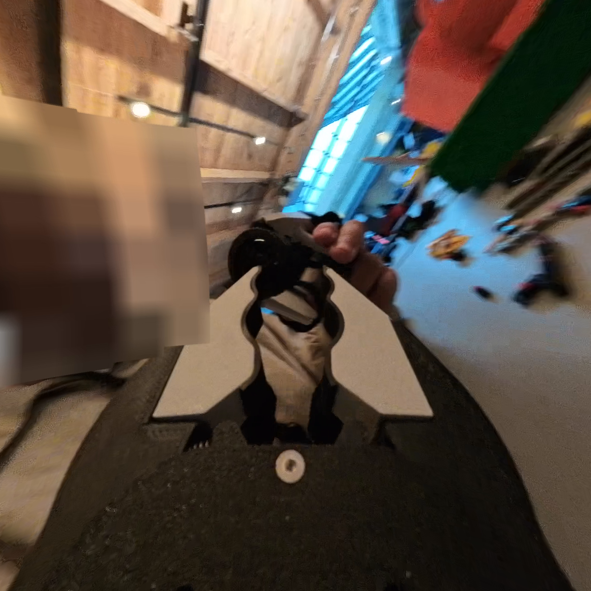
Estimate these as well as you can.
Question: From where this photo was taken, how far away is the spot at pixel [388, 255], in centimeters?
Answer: 114.0 centimeters

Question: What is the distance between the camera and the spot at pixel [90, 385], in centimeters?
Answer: 28.5 centimeters

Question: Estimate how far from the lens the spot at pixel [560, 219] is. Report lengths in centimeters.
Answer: 19.9 centimeters

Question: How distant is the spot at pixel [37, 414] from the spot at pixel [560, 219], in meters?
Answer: 0.507 meters

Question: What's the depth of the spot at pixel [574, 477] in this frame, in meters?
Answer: 0.094 meters

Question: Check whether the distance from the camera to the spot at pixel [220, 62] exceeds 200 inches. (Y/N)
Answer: N

